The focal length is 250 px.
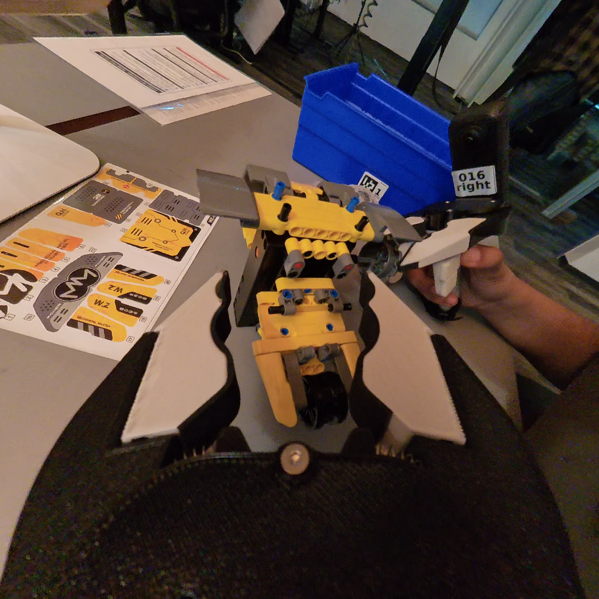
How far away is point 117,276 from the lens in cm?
20.9

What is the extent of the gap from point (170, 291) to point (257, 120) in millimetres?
370

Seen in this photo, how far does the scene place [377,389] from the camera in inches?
2.78

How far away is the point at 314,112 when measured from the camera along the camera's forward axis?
1.090 feet

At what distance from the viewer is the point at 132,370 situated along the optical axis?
2.98 inches

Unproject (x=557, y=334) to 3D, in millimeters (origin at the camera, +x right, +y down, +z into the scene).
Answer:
(311, 43, 304)

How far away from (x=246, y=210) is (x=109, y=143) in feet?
0.952

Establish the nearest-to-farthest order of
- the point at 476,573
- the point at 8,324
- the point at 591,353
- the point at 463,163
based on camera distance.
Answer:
the point at 476,573 < the point at 8,324 < the point at 463,163 < the point at 591,353

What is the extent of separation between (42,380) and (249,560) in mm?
195

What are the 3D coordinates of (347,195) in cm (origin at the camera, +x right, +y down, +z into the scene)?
(3.1, -6.7, 16.2)

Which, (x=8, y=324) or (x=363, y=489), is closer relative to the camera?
(x=363, y=489)

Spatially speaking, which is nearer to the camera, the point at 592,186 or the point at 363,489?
the point at 363,489

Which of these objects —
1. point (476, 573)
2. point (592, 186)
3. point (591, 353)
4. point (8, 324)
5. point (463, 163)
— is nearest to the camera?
point (476, 573)

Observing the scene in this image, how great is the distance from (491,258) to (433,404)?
8.94 inches

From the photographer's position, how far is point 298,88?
252.8cm

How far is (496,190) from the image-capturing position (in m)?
0.252

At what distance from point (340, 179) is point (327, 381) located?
0.339 meters

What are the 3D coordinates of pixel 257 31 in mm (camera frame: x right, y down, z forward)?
(-392, -2461, 2309)

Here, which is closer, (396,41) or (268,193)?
(268,193)

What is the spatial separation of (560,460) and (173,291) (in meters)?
0.372

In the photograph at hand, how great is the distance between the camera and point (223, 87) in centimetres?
44.9

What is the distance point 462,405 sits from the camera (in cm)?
6.7

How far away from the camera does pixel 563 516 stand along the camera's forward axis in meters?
0.201
